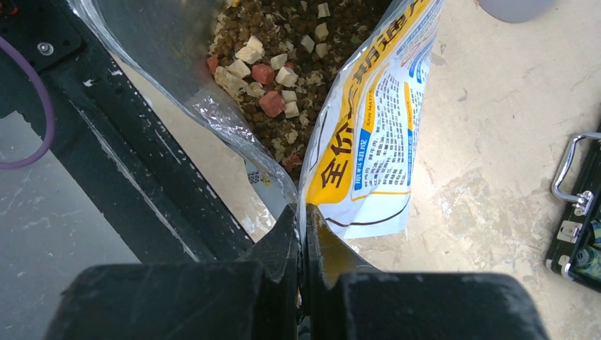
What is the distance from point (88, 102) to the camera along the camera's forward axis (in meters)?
0.34

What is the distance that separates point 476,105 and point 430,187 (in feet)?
0.42

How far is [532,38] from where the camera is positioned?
428 mm

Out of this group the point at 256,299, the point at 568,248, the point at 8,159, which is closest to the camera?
the point at 256,299

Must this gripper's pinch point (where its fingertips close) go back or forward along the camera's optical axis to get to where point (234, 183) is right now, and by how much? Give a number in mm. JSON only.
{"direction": "forward", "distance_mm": 220}

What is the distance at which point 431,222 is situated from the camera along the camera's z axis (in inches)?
16.17

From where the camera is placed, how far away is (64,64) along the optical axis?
329mm

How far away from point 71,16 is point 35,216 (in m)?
0.22

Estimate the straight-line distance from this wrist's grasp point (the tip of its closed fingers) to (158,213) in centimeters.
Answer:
26.1

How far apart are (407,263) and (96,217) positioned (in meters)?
0.38

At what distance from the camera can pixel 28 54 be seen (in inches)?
12.52

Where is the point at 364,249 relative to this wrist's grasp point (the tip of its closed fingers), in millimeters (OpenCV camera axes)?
(77, 71, 248)

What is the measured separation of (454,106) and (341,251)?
0.39m

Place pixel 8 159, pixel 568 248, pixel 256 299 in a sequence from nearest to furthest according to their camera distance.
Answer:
pixel 256 299
pixel 8 159
pixel 568 248

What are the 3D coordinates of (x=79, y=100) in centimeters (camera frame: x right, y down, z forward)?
(-24.9, -8.0, 33.3)

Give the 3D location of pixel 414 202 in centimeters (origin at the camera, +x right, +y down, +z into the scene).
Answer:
(14.2, 3.7, 40.5)

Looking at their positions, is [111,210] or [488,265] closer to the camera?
[111,210]

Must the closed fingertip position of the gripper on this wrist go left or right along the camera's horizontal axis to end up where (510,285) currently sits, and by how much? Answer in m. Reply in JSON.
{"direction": "right", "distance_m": 0.025}

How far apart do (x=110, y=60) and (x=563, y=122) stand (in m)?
0.60

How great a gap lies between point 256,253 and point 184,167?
297 mm

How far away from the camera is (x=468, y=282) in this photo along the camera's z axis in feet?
0.11

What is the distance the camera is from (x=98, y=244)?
0.34m

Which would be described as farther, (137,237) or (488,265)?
(488,265)

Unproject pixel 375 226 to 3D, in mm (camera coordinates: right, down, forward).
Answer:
(88, 66, 390)

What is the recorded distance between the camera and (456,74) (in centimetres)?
41.0

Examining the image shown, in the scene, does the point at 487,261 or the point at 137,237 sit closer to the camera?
the point at 137,237

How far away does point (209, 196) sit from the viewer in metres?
0.36
